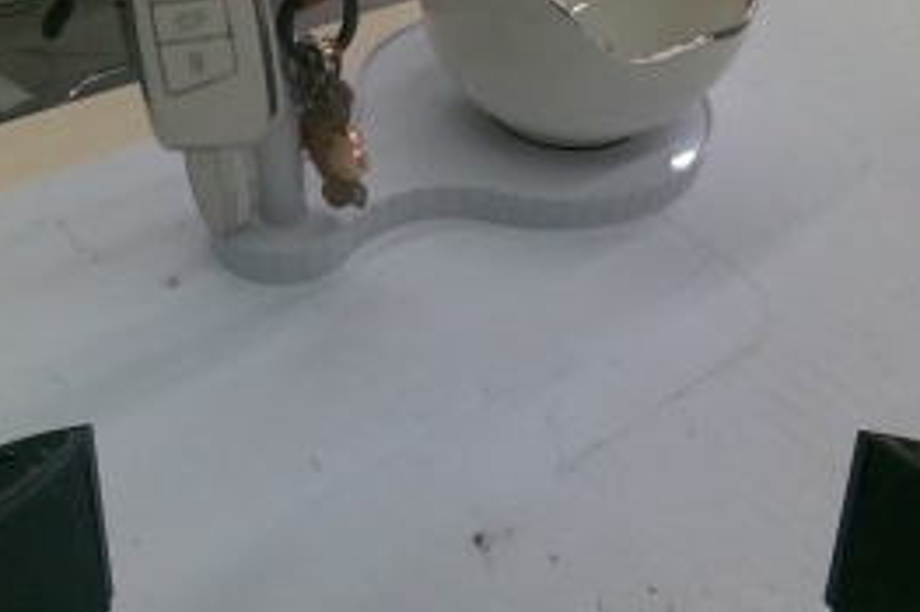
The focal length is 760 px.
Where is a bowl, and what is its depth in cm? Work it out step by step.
Location: (596, 54)
Edge pixels: (449, 71), (722, 71)
Size in the image = 722 - 449 = 273 px
Real size ≈ 10.6 cm
Depth = focal length * real size / size in the image = 760 * 10.6 / 273 = 29.5 cm
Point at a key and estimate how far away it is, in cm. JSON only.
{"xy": [208, 68], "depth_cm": 21.8}
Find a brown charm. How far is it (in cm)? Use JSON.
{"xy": [330, 127], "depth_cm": 26.3}
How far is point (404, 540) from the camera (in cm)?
23.0
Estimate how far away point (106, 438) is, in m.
0.249
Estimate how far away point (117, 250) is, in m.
0.303
